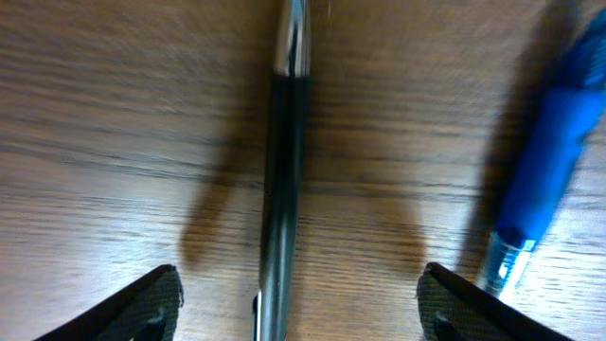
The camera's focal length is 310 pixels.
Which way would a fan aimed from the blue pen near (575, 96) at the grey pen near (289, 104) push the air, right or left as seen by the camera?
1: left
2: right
1: left
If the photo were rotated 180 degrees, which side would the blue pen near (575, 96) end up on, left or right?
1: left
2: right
1: left
